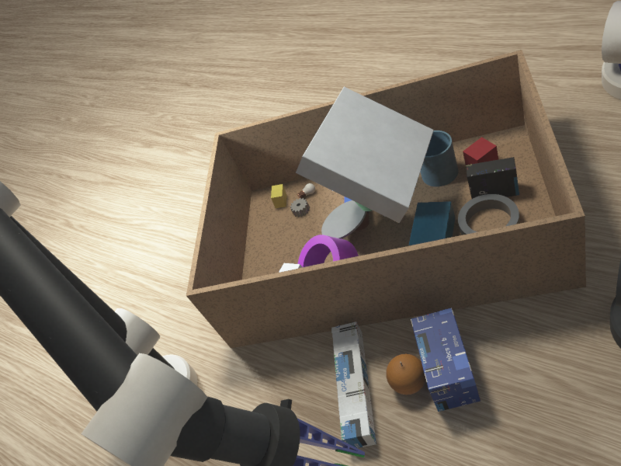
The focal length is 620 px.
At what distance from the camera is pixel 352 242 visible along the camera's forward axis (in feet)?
3.80

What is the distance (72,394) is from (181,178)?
55.5 cm

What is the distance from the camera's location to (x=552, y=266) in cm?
91.1

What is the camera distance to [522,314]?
95.3 centimetres

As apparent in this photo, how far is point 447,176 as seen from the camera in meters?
1.16

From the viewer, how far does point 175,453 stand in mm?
600

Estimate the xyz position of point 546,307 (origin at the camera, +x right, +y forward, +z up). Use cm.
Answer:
(36.3, 94.8, -11.4)

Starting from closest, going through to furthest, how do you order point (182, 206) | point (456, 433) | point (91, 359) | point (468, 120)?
point (91, 359), point (456, 433), point (468, 120), point (182, 206)

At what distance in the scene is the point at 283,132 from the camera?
4.023 feet

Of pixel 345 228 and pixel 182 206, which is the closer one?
pixel 345 228

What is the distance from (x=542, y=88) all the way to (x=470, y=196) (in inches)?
12.36

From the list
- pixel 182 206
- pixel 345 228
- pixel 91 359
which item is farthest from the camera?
pixel 182 206

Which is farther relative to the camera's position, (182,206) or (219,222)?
(182,206)

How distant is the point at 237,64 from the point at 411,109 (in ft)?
2.34

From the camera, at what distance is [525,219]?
106.1 cm

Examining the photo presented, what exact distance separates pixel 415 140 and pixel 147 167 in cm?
76.3

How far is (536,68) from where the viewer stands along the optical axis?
130.1 centimetres

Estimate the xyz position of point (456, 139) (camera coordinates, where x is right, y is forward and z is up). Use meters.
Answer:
(0.292, 1.234, 0.188)

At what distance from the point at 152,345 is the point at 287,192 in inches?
18.61

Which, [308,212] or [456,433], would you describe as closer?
[456,433]

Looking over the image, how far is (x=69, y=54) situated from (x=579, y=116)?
5.640ft

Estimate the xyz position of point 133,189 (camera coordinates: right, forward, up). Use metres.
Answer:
(-0.435, 1.509, 0.106)

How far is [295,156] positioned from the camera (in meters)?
1.27
